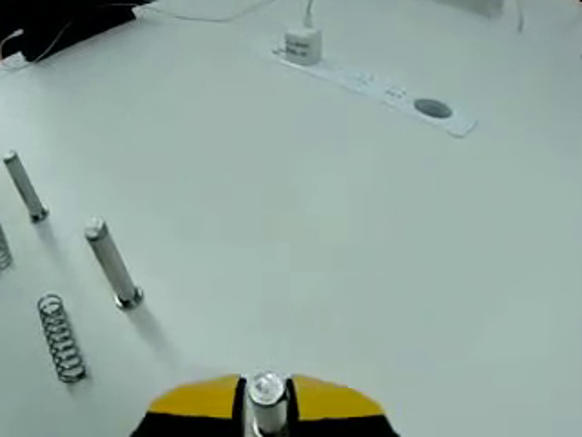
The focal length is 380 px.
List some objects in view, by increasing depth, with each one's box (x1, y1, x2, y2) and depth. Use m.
metal coil spring: [38, 294, 87, 384], 0.159 m
white power strip: [272, 49, 477, 138], 0.335 m

